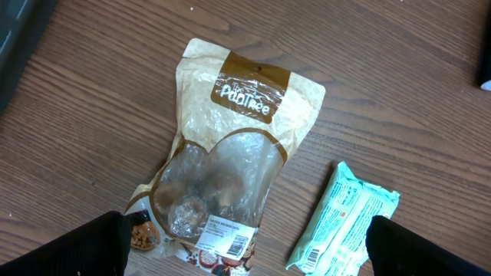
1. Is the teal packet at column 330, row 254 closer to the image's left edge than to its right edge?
No.
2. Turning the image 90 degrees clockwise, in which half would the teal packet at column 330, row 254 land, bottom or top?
Bottom.
